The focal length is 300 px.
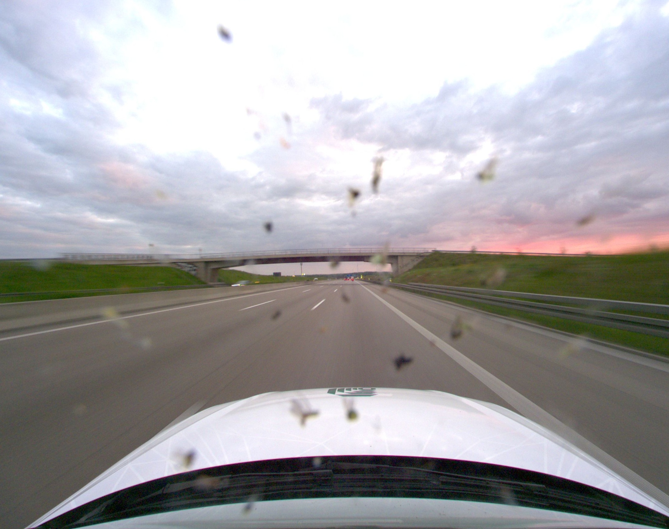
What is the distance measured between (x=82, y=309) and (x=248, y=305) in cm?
712

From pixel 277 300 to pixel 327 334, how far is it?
12804 mm

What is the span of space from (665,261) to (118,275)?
5710 centimetres

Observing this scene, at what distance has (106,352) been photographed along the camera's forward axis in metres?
6.39

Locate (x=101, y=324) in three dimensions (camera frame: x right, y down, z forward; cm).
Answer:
(-796, 204, 1048)

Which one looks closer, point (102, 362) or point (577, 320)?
point (102, 362)

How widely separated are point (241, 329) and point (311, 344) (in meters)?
3.17

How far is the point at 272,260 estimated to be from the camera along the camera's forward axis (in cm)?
6895

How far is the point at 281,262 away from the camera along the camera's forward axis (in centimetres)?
7204

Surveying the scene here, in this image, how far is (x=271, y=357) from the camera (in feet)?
18.6

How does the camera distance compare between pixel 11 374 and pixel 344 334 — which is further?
pixel 344 334

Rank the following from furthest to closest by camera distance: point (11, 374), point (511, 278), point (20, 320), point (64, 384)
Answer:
point (511, 278)
point (20, 320)
point (11, 374)
point (64, 384)

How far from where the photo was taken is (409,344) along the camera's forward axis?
6.46 m

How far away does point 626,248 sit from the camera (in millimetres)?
12742

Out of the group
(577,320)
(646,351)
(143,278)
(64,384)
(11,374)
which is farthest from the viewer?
(143,278)

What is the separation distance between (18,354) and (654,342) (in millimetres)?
13585

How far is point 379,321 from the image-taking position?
985 centimetres

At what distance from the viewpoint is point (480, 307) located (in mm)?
12671

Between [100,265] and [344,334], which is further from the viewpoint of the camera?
[100,265]

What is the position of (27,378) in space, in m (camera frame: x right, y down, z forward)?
(-4.82, 1.78, 4.83)

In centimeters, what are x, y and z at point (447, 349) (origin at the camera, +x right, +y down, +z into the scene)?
(237, 175, 602)

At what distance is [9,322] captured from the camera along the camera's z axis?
30.5ft

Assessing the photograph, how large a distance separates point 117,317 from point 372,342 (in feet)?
35.9
